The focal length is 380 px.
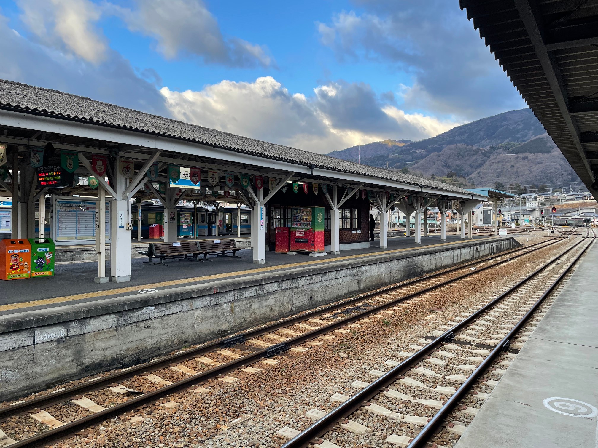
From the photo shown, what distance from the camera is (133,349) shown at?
6289mm

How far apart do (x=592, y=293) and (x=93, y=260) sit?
633 inches

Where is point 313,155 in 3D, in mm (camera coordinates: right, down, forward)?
(666, -3127, 17234)

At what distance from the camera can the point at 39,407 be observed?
4.59m

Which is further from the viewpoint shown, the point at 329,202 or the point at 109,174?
the point at 329,202

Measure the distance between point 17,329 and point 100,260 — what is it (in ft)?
11.8

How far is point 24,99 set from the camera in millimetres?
6359

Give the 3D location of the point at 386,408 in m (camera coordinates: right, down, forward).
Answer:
(1.03, 2.18, 4.49)

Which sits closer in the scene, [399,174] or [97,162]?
[97,162]

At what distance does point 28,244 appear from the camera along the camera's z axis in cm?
881

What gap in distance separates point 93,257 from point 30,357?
36.0 feet

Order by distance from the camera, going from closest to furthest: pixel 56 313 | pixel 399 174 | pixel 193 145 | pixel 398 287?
pixel 56 313
pixel 193 145
pixel 398 287
pixel 399 174

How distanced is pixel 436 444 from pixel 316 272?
6.85 m

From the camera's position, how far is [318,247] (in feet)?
49.3

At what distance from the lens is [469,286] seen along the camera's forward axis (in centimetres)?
1295

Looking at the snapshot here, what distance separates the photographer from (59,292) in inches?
286

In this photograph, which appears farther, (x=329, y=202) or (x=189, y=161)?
(x=329, y=202)

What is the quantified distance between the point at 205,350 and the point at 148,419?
2.26m

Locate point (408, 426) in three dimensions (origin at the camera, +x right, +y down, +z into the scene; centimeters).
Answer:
(117, 217, 407)

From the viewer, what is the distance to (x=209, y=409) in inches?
179

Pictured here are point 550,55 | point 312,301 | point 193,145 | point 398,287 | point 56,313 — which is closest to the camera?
point 550,55

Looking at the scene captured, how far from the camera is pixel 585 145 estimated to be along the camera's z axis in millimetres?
8766

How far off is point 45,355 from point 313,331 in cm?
435
